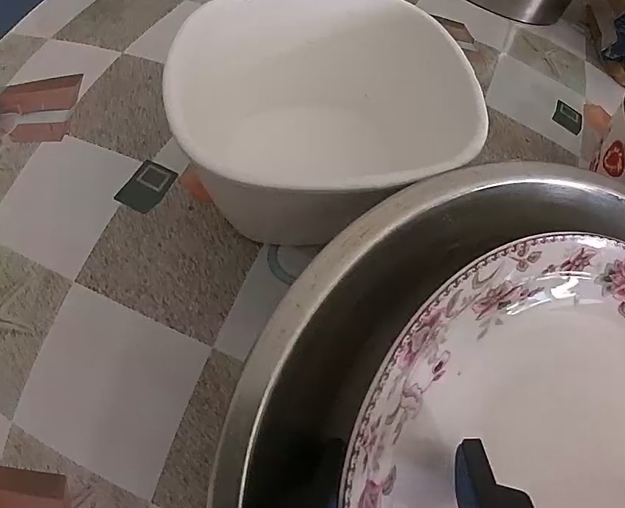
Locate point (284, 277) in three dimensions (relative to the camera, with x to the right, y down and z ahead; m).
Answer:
(-0.011, 0.009, 0.181)

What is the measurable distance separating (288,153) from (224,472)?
0.149 metres

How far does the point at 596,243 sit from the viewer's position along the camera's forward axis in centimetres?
13.1

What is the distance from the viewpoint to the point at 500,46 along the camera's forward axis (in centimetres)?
27.4

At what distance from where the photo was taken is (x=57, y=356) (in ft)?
0.515

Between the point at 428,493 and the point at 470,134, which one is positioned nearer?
the point at 428,493

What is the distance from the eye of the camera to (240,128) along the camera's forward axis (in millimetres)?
212

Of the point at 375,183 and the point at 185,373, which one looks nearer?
the point at 375,183

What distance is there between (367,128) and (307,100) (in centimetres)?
3.4

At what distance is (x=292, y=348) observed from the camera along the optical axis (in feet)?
0.339

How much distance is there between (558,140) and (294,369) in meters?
0.224

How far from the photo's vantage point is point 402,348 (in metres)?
0.112

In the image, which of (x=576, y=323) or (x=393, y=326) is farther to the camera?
(x=576, y=323)

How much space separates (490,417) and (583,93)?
0.842ft

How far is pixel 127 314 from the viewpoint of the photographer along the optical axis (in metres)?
0.167

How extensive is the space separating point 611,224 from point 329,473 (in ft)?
0.421

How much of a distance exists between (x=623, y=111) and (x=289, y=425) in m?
0.200

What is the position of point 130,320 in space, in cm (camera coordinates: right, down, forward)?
(-7.2, 2.3, 16.6)

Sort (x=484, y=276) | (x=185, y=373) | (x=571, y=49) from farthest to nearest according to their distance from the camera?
(x=571, y=49) → (x=185, y=373) → (x=484, y=276)

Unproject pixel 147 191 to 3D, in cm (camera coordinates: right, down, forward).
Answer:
(-7.4, -3.0, 19.2)

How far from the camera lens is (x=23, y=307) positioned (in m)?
0.164

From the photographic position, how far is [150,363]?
160mm

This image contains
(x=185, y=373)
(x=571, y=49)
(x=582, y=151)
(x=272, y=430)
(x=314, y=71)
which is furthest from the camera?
(x=571, y=49)
